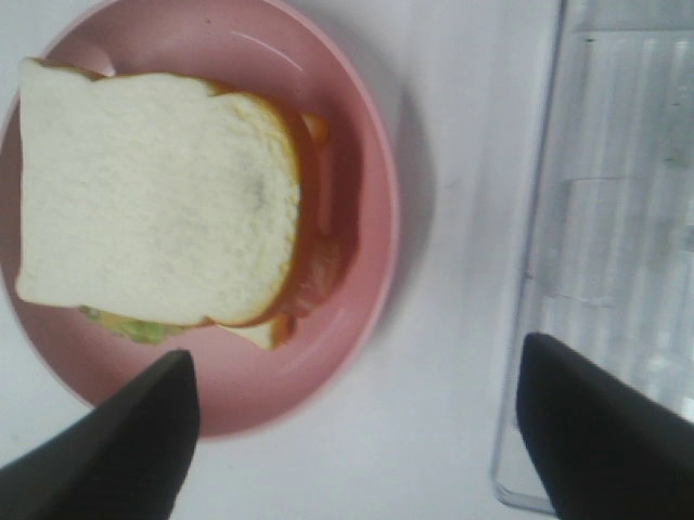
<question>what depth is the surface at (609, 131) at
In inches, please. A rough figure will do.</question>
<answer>~9 in</answer>
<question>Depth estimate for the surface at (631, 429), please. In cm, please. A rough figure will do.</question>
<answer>~8 cm</answer>
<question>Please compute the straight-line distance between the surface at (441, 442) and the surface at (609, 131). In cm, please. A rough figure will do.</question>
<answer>~15 cm</answer>
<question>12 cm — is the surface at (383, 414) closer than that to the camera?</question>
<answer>Nope</answer>
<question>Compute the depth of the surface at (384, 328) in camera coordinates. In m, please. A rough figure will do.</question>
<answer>~0.26 m</answer>
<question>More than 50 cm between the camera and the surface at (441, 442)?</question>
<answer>Nope</answer>
